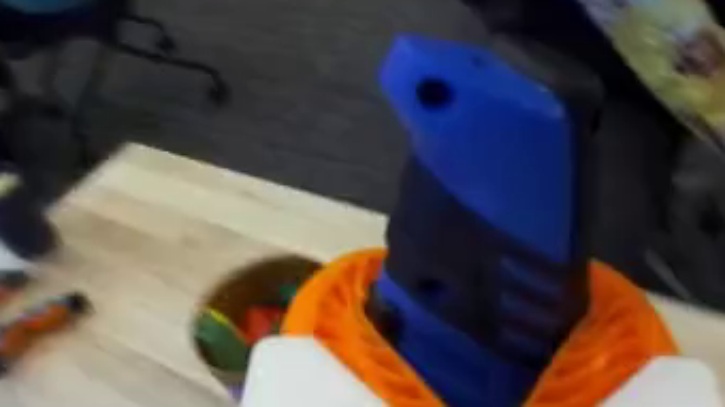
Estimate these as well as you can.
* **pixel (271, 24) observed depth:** 3.77 meters
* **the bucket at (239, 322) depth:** 0.76 meters
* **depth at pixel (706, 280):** 2.01 meters
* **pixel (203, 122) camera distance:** 3.26 meters
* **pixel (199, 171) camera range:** 1.11 meters
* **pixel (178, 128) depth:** 3.26 meters
